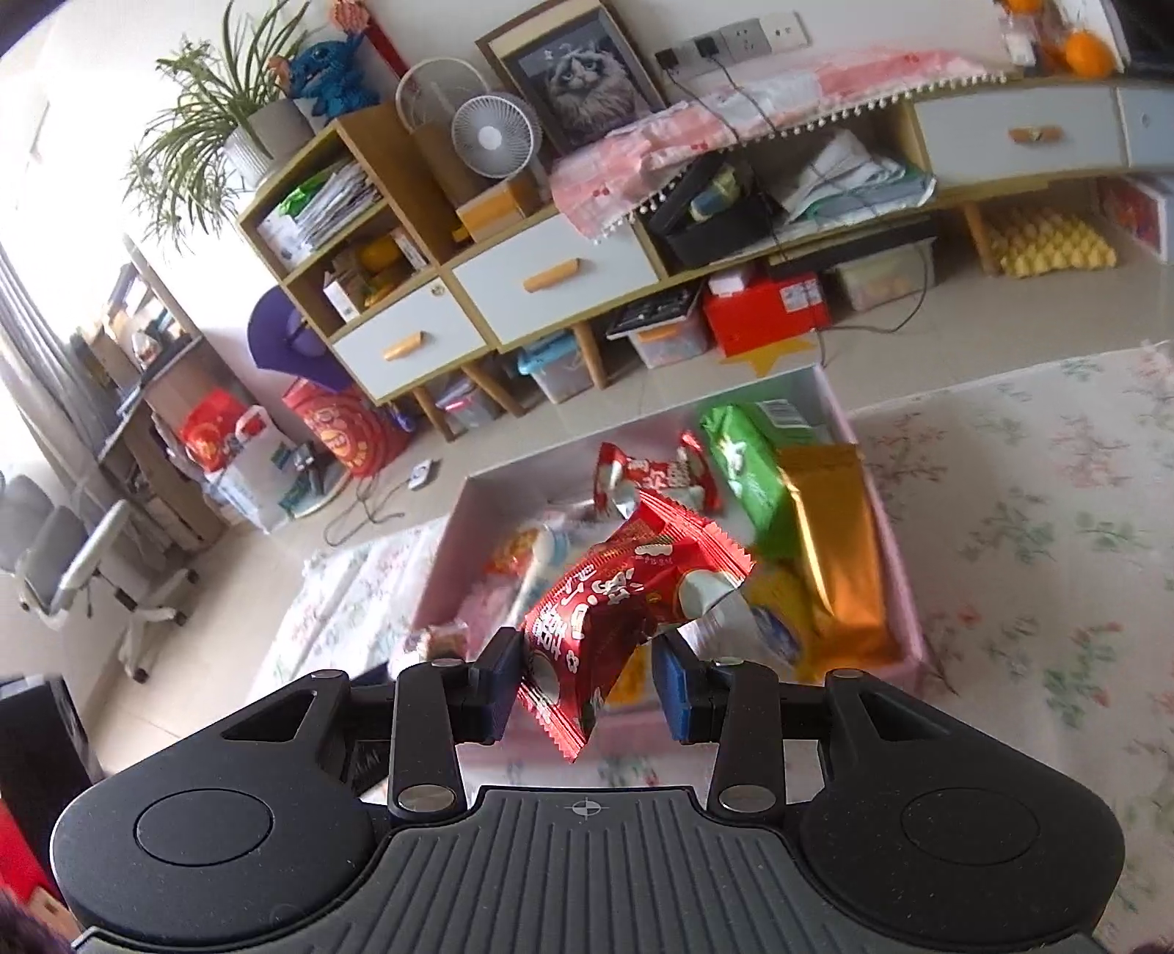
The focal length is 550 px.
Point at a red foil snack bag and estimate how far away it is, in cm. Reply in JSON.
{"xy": [624, 595], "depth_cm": 12.2}
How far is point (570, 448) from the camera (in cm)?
35.6
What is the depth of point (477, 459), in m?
1.26
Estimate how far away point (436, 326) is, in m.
1.10
